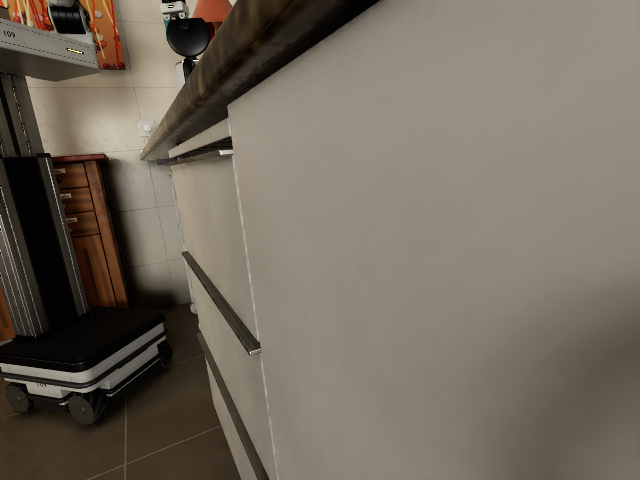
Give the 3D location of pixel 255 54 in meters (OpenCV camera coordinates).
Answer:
(-0.038, -0.108, 0.210)

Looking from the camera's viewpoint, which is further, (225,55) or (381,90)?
(225,55)

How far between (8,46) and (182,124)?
90.6 centimetres

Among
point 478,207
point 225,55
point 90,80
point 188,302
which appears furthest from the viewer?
point 188,302

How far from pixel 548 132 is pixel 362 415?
0.18 metres

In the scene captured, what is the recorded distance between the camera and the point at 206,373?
1444 mm

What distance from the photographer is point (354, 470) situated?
0.23 metres

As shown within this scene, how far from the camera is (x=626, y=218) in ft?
0.26

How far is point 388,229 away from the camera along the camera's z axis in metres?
0.15

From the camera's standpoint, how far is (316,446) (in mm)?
292

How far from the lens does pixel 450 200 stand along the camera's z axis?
0.400 feet

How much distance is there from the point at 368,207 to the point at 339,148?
3.5 centimetres

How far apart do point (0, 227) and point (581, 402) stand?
63.02 inches

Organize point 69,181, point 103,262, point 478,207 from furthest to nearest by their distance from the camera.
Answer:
point 103,262 > point 69,181 > point 478,207

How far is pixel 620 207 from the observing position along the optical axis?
80mm

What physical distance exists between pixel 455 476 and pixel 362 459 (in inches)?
3.49

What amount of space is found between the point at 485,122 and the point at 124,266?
2243 mm

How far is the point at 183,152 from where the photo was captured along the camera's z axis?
2.171ft

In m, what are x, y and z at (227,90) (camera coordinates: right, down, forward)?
(-0.078, -0.126, 0.304)

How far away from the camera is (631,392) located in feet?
0.28

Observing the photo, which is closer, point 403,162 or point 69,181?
point 403,162

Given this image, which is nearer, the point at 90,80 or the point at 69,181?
the point at 69,181

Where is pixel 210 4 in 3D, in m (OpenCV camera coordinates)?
(-0.520, -1.118, 1.709)
